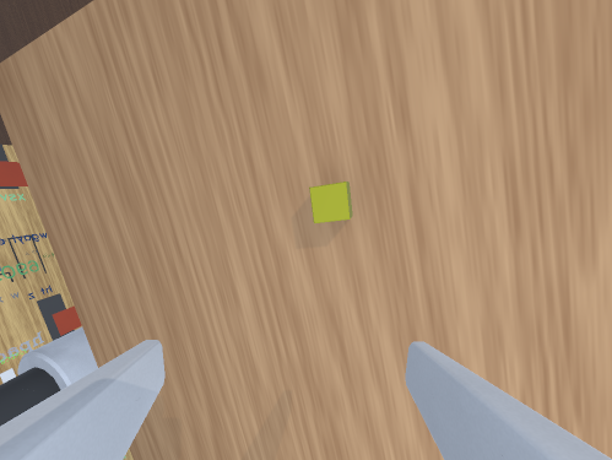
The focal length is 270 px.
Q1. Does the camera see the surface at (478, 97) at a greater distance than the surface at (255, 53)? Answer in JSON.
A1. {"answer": false}

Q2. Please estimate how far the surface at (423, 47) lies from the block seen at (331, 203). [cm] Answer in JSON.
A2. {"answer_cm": 10.0}

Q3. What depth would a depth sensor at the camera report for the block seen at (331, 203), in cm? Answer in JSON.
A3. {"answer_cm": 17.1}

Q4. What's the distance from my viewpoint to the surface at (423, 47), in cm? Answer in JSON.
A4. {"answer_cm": 17.0}

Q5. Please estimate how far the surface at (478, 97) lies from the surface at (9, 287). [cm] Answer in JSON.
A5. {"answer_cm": 60.5}

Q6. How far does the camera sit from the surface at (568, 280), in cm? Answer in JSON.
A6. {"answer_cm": 16.8}

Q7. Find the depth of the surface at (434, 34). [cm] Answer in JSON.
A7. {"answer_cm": 16.8}

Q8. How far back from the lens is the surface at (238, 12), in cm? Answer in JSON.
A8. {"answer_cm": 19.1}

